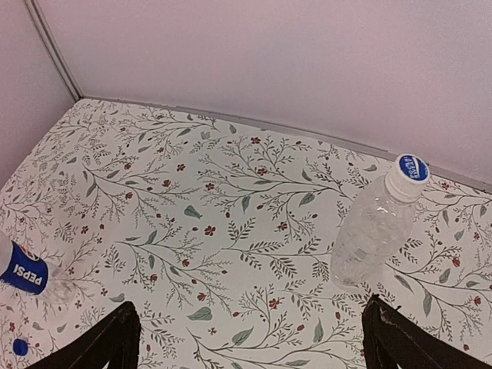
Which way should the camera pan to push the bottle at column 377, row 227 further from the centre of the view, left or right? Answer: left
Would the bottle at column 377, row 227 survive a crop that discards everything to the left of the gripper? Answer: yes
